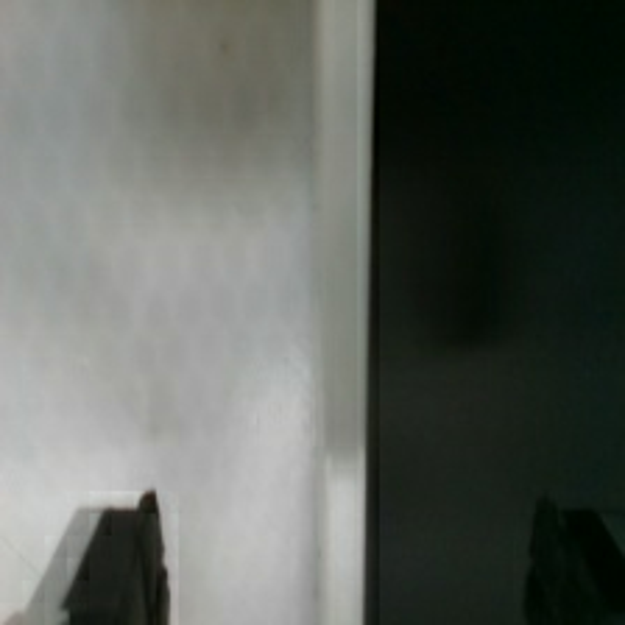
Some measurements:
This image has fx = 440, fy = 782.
does the spot at pixel <15, 436> exceed 20 cm in distance from the camera
(yes/no) no
depth of the spot at pixel <272, 85> 13.4 cm
What's the distance to the spot at pixel <182, 32> from the camera position? 13.0 cm
is the spot at pixel <15, 333> further away than 7 cm from cam
(yes/no) yes
Give the depth of the spot at pixel <260, 118> relative to the camera. 13.6 cm
please estimate depth for the spot at pixel <132, 154> 13.7 cm
Is the spot at pixel <163, 219> at less than 10 cm from the camera? (yes/no) no
